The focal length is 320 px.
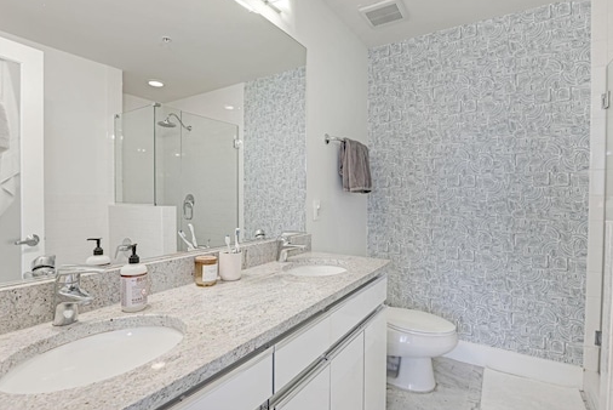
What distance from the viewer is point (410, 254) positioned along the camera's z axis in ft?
8.49

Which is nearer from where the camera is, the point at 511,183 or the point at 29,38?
the point at 29,38

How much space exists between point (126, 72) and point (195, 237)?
0.66m

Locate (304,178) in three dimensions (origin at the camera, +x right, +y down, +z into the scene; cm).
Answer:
(-1, -16, 193)

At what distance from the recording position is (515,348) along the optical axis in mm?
2249

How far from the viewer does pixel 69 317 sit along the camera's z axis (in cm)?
78

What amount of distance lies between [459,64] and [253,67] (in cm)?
161

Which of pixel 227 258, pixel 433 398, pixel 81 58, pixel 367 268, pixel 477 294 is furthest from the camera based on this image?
pixel 477 294

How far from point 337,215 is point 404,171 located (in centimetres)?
71

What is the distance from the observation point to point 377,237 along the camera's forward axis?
2711 millimetres

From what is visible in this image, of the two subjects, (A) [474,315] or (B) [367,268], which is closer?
(B) [367,268]

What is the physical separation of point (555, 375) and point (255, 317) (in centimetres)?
227

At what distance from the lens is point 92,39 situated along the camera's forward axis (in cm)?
98

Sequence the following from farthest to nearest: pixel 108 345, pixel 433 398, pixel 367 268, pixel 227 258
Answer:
pixel 433 398
pixel 367 268
pixel 227 258
pixel 108 345

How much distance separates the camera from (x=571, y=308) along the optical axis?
210 centimetres

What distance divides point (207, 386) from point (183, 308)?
33 cm

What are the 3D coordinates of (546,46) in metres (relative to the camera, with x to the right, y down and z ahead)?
(1.56, -1.03, 2.15)

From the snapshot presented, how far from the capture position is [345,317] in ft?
4.06

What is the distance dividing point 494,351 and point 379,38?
246 cm

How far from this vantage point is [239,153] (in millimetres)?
1618

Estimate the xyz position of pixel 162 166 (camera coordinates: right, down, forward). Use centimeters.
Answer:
(-55, -15, 122)

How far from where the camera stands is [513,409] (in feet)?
6.13

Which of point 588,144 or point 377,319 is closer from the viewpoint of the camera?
point 377,319
